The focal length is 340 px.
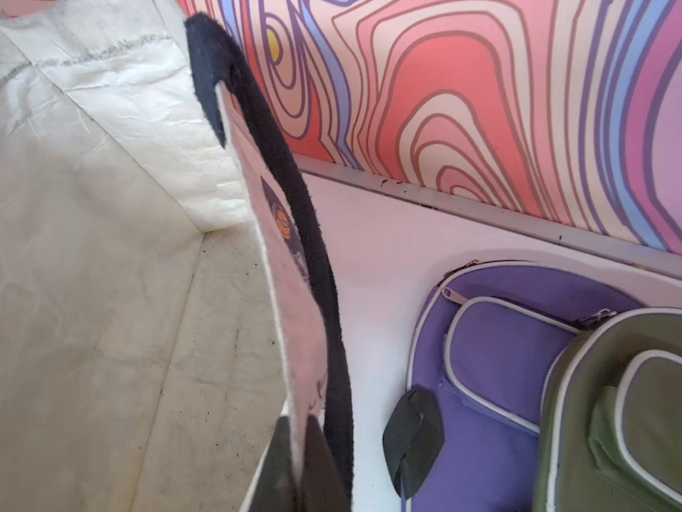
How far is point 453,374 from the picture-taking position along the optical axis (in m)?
0.274

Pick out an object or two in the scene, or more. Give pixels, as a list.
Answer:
- navy strap (301, 215)

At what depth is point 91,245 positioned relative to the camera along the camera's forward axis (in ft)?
0.837

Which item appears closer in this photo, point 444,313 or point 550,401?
point 550,401

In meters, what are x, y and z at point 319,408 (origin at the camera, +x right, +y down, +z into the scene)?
(-0.007, 0.037, 0.090)

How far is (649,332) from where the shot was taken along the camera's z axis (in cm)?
25.7

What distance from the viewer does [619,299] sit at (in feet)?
0.964

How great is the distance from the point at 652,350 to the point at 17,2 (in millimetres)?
660

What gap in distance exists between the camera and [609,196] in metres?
0.331

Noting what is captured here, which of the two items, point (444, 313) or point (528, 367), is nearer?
point (528, 367)

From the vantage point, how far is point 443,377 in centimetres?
28.0

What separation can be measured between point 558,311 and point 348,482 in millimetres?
241

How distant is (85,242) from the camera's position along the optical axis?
250mm

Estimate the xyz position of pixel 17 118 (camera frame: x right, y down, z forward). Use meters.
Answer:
(-0.228, -0.090, 0.203)

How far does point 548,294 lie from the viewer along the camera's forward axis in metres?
0.301

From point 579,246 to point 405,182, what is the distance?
0.587ft

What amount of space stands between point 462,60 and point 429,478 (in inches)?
11.76
